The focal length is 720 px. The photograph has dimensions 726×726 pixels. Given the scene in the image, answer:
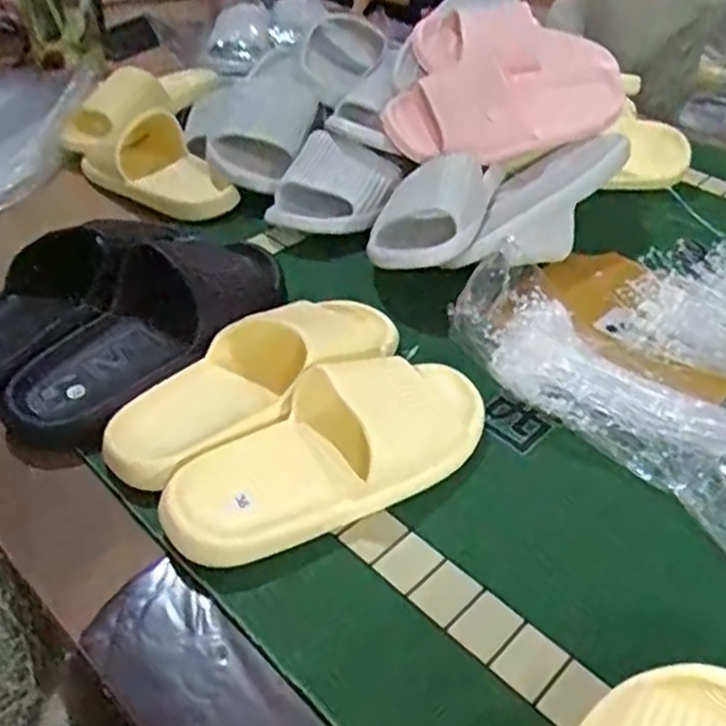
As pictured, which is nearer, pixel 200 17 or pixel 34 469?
pixel 34 469

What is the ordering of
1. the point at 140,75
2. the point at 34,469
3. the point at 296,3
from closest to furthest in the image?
1. the point at 34,469
2. the point at 140,75
3. the point at 296,3

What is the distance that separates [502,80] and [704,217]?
273mm

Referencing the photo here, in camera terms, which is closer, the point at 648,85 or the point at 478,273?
the point at 478,273

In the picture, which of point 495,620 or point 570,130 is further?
point 570,130

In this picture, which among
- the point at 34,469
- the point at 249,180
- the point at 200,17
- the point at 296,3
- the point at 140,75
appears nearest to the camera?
the point at 34,469

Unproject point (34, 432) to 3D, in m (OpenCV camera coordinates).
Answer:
(-0.241, 0.051, 0.529)

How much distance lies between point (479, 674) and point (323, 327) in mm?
282

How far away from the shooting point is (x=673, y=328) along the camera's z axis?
0.638 m

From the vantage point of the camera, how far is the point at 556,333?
23.21 inches

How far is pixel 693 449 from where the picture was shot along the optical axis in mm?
520

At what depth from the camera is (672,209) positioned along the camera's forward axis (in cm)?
81.4

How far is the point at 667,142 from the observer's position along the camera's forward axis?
841 millimetres

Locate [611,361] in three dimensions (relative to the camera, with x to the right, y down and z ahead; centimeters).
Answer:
(19.6, -0.1, 56.9)

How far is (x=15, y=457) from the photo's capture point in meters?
0.532

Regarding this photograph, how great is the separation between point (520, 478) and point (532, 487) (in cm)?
1.1

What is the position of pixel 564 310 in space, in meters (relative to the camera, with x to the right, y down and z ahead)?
(0.169, -0.044, 0.606)

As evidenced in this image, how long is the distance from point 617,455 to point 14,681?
436 mm

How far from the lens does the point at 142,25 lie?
1.334 meters

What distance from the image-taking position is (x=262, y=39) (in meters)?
1.224

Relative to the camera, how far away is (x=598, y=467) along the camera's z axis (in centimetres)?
53.2

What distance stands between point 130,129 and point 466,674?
0.798m

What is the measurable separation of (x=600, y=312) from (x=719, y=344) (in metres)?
0.106
